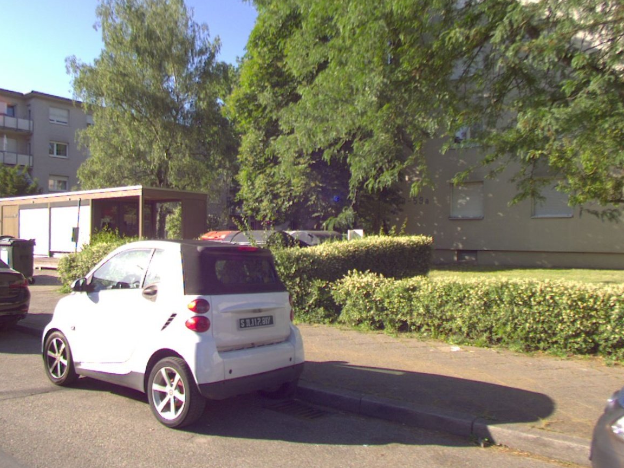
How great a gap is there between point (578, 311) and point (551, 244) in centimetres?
1496

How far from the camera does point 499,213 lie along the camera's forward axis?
21874 millimetres

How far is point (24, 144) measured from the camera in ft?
129

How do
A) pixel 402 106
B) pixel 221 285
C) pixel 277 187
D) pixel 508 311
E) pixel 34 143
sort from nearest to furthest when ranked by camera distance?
pixel 221 285
pixel 508 311
pixel 402 106
pixel 277 187
pixel 34 143

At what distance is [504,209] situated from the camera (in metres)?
21.8

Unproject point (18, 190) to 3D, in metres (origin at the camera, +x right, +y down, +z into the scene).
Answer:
(-15.67, -2.23, 26.99)

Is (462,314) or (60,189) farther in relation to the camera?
(60,189)

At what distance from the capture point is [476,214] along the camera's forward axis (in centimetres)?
2253

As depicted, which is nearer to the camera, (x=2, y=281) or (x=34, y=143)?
(x=2, y=281)

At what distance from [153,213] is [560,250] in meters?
16.1

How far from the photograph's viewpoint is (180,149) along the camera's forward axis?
1070 inches

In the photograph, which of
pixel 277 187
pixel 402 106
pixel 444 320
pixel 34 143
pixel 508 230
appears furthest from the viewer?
pixel 34 143

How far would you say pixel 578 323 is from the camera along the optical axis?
22.8ft

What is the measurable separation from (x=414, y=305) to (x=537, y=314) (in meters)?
1.59

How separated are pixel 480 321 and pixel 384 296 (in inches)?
53.8

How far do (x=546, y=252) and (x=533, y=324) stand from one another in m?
14.9

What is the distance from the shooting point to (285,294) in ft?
17.1

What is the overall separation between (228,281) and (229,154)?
24918mm

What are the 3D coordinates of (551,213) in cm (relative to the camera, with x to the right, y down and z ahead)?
(856, -75, 2112)

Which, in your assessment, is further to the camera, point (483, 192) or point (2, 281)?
point (483, 192)

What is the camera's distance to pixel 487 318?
7.55 metres

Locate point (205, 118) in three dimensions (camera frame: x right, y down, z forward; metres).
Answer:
(-5.55, -5.81, 27.47)

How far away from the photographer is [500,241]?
21841 mm
